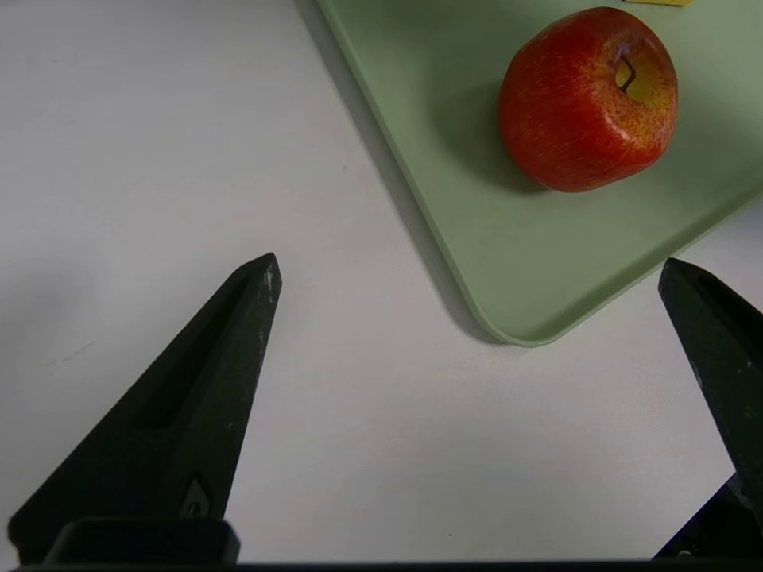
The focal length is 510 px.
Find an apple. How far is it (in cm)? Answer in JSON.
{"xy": [586, 100], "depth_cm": 20.6}
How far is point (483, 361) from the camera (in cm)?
25.2
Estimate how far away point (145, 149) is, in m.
0.203
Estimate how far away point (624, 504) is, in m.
0.277
